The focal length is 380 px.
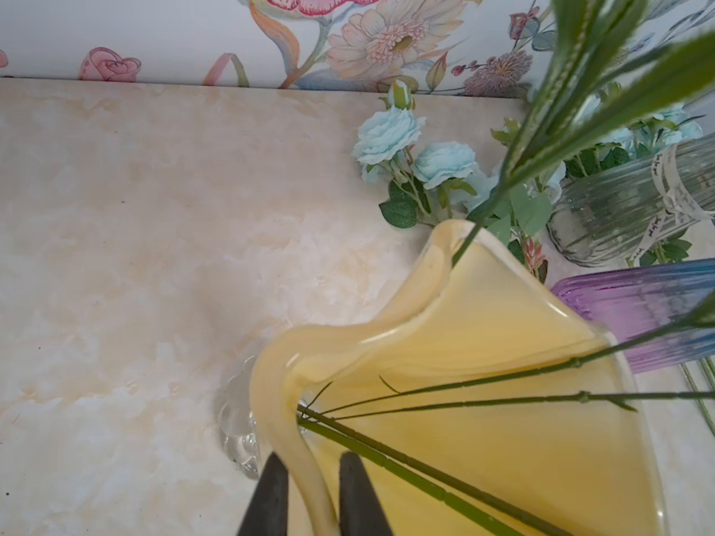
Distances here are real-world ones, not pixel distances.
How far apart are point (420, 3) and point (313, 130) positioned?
145 millimetres

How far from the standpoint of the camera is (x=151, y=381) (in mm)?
266

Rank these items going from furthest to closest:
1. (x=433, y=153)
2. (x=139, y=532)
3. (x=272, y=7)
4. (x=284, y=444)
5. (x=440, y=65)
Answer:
(x=440, y=65), (x=433, y=153), (x=272, y=7), (x=139, y=532), (x=284, y=444)

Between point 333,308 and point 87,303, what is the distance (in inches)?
7.69

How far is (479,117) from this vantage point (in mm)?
515

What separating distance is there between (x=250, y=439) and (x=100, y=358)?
12.2 centimetres

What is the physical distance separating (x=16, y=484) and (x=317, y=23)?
39.3cm

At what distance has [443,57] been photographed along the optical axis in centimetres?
43.8

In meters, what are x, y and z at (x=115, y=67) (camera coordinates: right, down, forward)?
(-0.208, -0.161, 0.302)

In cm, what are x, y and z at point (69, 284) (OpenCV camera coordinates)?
(-21.2, 1.1, 25.8)

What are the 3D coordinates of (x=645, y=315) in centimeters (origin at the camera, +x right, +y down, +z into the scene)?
(25.6, 4.0, 37.7)

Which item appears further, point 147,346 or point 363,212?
point 363,212

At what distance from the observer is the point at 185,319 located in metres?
0.288

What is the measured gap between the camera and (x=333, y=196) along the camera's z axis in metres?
0.381

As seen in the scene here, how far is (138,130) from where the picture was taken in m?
0.310

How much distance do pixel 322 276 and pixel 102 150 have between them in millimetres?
211

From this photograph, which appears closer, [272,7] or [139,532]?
[139,532]

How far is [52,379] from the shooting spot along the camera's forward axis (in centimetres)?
24.0

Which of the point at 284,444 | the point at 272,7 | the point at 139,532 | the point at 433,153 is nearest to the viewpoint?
the point at 284,444

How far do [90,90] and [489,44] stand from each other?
0.410 meters

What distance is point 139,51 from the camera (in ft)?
0.975

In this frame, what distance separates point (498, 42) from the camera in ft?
1.469

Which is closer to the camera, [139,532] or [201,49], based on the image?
[139,532]
